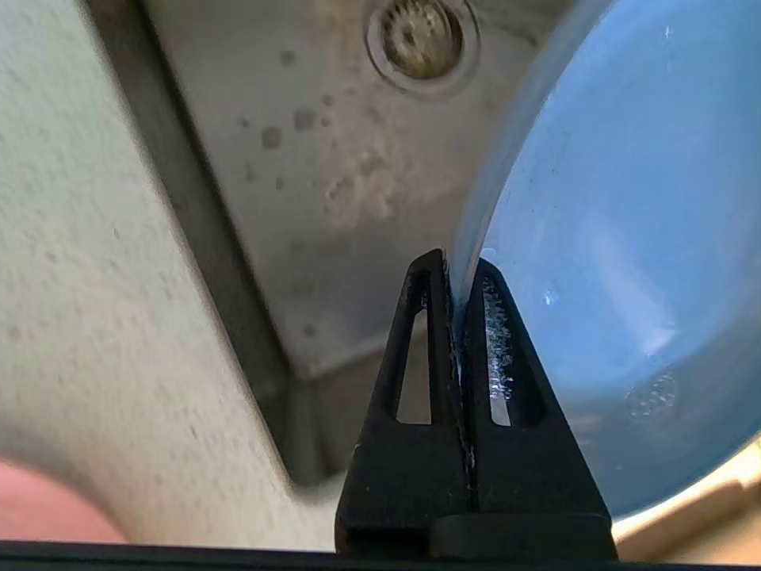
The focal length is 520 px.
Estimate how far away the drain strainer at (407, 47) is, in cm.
55.3
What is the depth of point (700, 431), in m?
0.207
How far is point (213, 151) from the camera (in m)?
0.460
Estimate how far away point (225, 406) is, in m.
0.275
